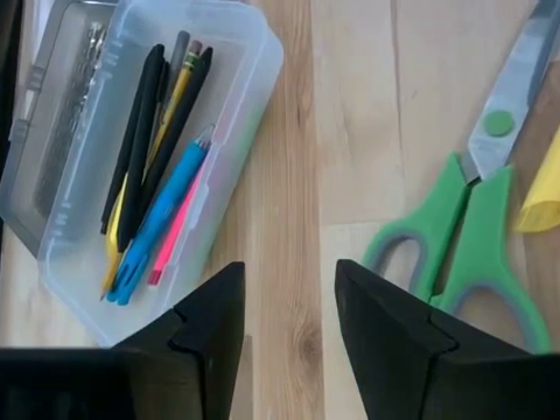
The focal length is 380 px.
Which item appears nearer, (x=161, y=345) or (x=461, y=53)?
(x=161, y=345)

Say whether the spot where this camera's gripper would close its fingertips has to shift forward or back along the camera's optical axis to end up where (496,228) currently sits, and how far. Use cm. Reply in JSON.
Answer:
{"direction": "forward", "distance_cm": 4.0}

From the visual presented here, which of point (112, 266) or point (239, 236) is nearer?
point (239, 236)

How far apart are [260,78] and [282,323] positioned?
0.133 m

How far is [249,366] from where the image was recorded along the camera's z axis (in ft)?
0.697

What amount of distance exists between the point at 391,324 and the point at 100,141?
26.5 cm

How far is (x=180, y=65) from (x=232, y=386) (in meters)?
0.229

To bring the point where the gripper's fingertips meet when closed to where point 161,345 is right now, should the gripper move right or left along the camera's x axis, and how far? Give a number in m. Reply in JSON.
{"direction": "left", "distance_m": 0.023}

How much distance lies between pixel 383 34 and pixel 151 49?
172mm

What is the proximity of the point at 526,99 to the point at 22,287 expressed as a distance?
445mm

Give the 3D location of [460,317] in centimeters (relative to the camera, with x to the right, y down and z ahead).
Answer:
(7.4, 4.4, 15.8)

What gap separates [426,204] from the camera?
0.165 m

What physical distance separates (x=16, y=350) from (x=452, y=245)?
0.521 feet

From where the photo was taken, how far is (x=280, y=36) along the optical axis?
0.228m

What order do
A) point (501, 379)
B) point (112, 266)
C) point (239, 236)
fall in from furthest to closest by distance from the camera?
point (112, 266) > point (239, 236) > point (501, 379)

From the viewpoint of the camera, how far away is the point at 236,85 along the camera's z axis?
19.7 cm

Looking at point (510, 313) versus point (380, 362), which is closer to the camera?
point (380, 362)

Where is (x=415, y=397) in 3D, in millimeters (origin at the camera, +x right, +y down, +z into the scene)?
(22, 31, 63)

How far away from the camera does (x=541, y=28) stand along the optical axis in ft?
0.507

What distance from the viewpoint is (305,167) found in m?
0.208

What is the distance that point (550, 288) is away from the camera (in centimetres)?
14.5

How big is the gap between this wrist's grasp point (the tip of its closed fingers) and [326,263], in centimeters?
8.8

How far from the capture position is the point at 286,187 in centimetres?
21.3

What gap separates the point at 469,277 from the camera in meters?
0.152

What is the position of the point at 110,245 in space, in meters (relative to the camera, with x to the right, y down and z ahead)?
(-0.124, 0.026, 0.268)

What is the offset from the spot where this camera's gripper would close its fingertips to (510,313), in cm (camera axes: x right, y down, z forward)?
(8.5, 2.0, 4.0)

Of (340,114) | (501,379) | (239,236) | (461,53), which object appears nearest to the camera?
(501,379)
